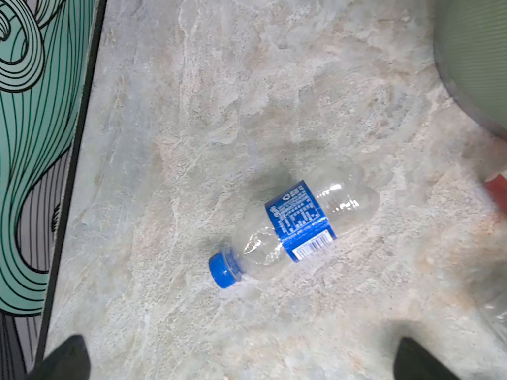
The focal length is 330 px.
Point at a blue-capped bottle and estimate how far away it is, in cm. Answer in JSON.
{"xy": [284, 229], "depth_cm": 27.8}
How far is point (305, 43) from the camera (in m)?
0.393
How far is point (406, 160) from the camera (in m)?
0.331
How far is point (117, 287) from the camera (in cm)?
34.8
